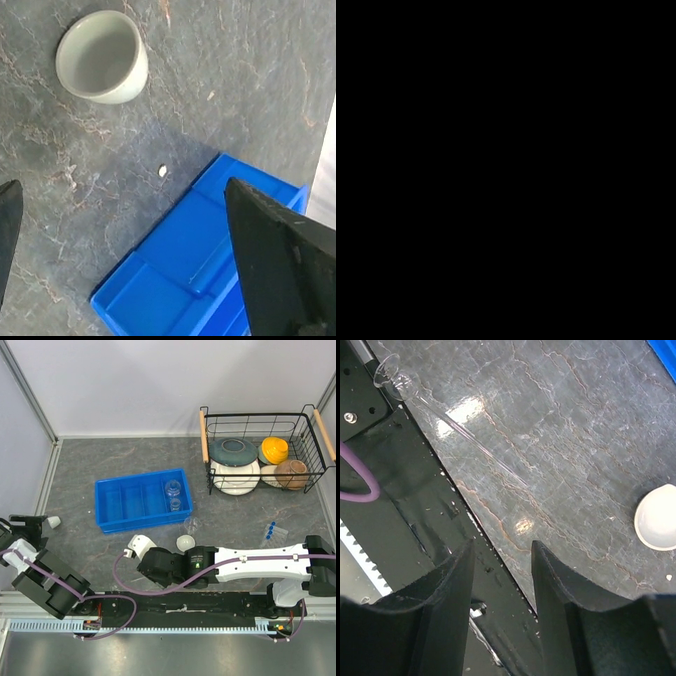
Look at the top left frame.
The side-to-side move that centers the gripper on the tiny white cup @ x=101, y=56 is 11 millimetres left.
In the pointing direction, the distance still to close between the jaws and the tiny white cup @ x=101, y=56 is 81 millimetres.
